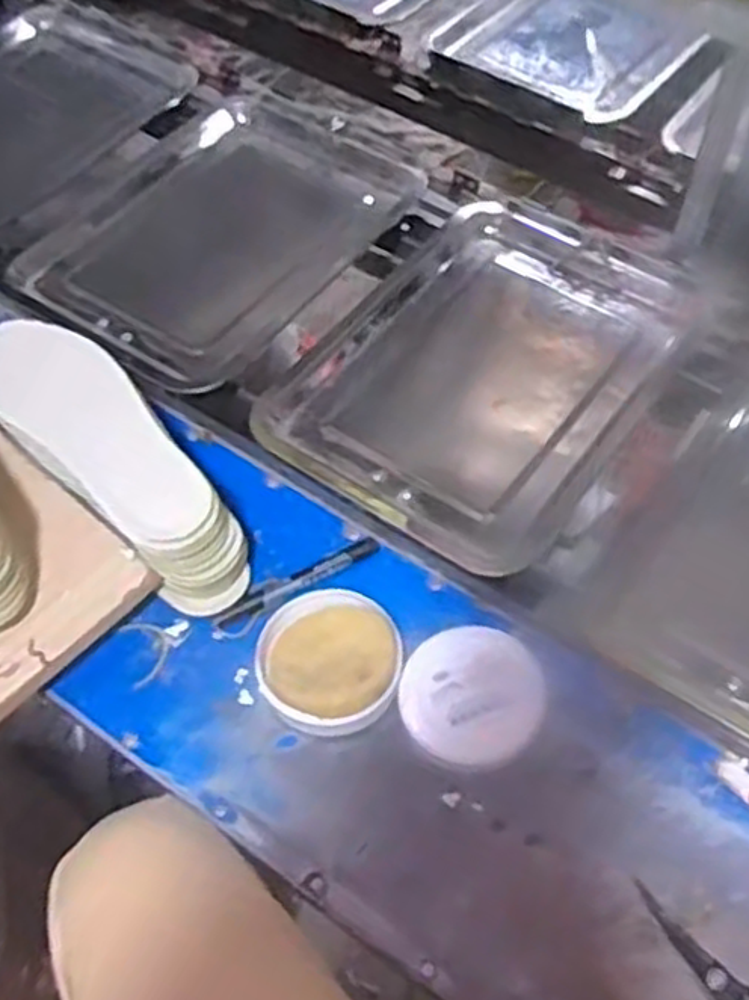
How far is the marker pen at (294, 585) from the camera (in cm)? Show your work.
Opposite edges: (213, 620), (376, 541)
Physical span across the view ~ 14.1 cm
Apparent span = sqrt((376 - 213)**2 + (620 - 541)**2) = 181 px
Focal length ~ 950 px
Distance from the camera = focal length * physical span / apparent span = 950 * 14.1 / 181 = 74.0 cm
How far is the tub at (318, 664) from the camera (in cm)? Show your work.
Opposite edges: (253, 662), (403, 662)
Physical span across the view ~ 10.9 cm
Apparent span = 403 - 253 = 150 px
Distance from the camera = focal length * physical span / apparent span = 950 * 10.9 / 150 = 69.0 cm
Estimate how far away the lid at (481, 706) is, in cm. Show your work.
Opposite edges: (396, 699), (548, 698)
Physical span across the view ~ 11.1 cm
Apparent span = sqrt((548 - 396)**2 + (699 - 698)**2) = 152 px
Distance from the camera = focal length * physical span / apparent span = 950 * 11.1 / 152 = 69.4 cm
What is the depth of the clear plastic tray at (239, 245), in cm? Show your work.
Opposite edges: (128, 361), (360, 136)
Physical span across the view ~ 31.4 cm
Apparent span = sqrt((360 - 128)**2 + (361 - 136)**2) = 323 px
Distance from the camera = focal length * physical span / apparent span = 950 * 31.4 / 323 = 92.4 cm
